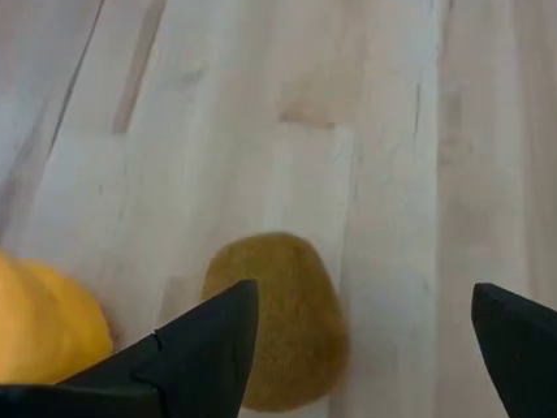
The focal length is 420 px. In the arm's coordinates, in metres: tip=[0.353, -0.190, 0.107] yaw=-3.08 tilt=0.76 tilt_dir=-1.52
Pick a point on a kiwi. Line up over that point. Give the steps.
Kiwi: pixel (280, 319)
Spot straight below the gripper: (349, 347)
Error right in the image ≈ -0.027 m
Error up in the image ≈ 0.004 m
Image right, in the arm's axes = (cos(yaw), sin(yaw)) = (cos(-3.08), sin(-3.08)) = (-0.998, -0.062)
Image up, in the arm's axes = (-sin(yaw), cos(yaw)) = (0.062, -0.998)
Move = error right · image right + error up · image up = -0.027 · (-0.998, -0.062) + 0.004 · (0.062, -0.998) = (0.027, -0.002) m
New position = tip + move = (0.353, -0.190) + (0.027, -0.002) = (0.380, -0.192) m
Distance to move = √(0.027² + (-0.002)²) = 0.027 m
Lined up before moving (within 0.02 m)? 0.027 ≥ 0.02, so no
